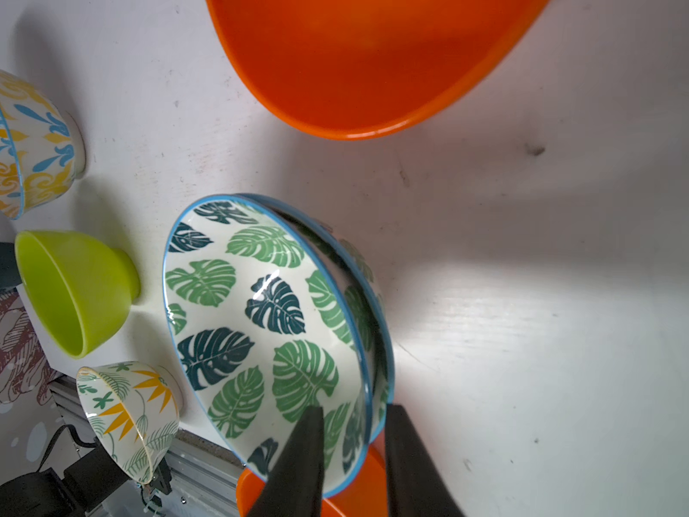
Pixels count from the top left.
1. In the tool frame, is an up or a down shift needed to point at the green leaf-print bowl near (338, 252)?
Up
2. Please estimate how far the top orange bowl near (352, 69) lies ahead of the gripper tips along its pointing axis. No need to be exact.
6 centimeters
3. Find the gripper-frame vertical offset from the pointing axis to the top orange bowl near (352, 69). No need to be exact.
Up: 10 centimeters
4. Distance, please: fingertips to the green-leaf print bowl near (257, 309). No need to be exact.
9 centimeters
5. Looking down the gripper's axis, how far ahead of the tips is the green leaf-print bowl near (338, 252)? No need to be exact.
2 centimeters
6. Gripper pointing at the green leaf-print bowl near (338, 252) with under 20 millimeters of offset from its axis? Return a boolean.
False
